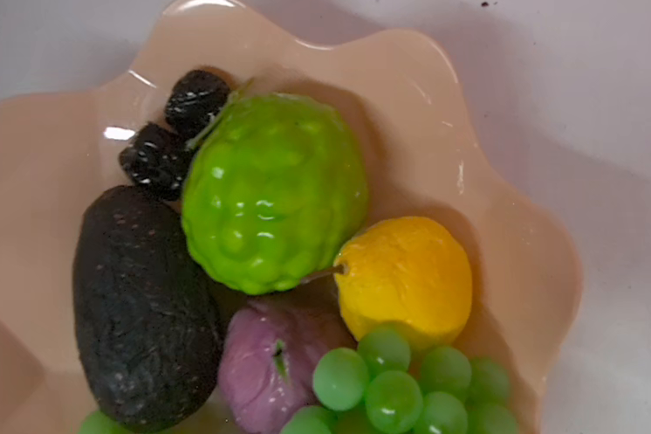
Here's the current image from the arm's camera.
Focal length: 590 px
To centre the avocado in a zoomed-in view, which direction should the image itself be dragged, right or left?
right

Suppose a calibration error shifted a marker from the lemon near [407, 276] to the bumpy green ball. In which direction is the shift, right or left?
left

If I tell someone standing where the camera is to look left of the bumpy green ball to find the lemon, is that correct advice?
no

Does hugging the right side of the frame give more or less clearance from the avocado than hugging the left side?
more

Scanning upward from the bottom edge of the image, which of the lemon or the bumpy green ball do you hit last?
the bumpy green ball

